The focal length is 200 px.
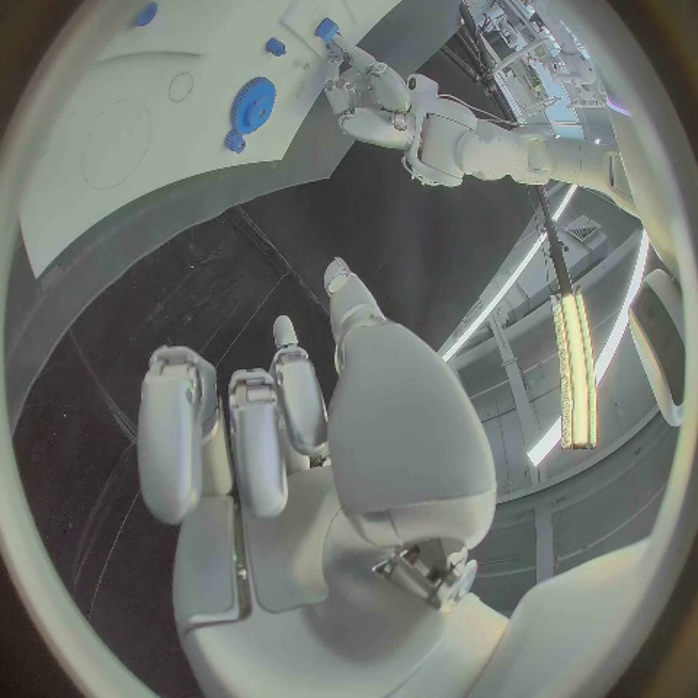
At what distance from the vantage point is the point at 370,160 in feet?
2.211

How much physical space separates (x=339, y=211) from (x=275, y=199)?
301 millimetres

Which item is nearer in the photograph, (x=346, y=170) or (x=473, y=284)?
(x=346, y=170)

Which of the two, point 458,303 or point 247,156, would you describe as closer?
point 247,156

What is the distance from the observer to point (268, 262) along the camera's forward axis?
0.883 metres

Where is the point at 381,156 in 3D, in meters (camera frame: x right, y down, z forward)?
(0.166, -0.638, 0.661)

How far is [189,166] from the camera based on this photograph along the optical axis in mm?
147

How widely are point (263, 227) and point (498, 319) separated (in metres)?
2.854

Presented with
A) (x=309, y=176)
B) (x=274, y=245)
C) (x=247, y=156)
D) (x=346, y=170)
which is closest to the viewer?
(x=247, y=156)

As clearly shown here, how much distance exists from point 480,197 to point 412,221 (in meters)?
0.369

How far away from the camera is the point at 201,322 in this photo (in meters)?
0.613

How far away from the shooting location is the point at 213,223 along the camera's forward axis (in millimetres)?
670

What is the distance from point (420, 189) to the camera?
28.43 inches

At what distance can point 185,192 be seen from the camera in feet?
0.557

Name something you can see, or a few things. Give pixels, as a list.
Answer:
- empty palm (355,578)

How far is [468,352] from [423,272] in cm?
222.3

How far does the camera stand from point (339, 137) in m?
0.483

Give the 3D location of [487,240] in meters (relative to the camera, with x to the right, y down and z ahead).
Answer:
(0.769, -0.453, 0.809)
